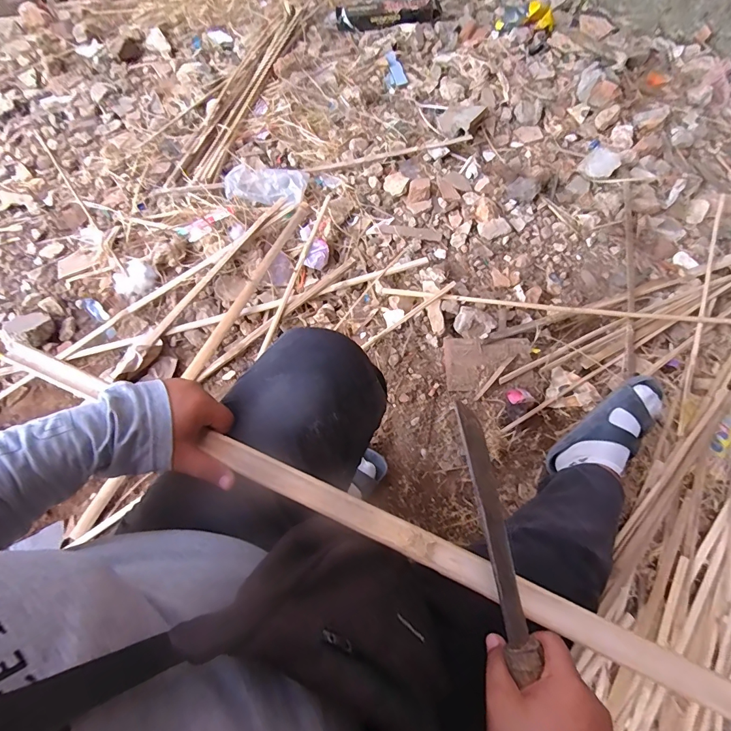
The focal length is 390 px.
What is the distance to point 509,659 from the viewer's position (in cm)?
33.5

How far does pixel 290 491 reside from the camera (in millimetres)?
399

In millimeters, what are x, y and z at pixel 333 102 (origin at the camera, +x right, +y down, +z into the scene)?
(-100, -840, 1248)

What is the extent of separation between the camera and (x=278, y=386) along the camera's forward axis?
441mm

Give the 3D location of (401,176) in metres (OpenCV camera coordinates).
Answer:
(0.101, -0.523, 1.086)

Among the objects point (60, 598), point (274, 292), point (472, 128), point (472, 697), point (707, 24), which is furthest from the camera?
point (707, 24)

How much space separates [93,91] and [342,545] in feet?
5.398

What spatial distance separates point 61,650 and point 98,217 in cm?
114.4

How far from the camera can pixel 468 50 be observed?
1.382 m

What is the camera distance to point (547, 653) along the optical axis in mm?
330

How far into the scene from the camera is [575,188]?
1.118 m

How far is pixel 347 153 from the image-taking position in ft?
3.722

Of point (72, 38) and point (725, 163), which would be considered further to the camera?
point (72, 38)

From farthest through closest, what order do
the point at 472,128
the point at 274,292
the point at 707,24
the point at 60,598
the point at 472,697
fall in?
the point at 707,24 > the point at 472,128 > the point at 274,292 > the point at 472,697 > the point at 60,598

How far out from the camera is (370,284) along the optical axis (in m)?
0.937

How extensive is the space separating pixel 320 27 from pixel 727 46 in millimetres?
1431

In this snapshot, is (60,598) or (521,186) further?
(521,186)

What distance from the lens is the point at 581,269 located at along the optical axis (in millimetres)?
1038

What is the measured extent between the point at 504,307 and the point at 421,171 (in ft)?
1.609

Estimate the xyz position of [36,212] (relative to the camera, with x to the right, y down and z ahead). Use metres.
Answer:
(-0.876, -0.408, 1.045)

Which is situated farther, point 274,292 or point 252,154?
point 252,154

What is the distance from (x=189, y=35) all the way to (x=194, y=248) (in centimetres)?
104.2

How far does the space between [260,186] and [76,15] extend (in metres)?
1.292
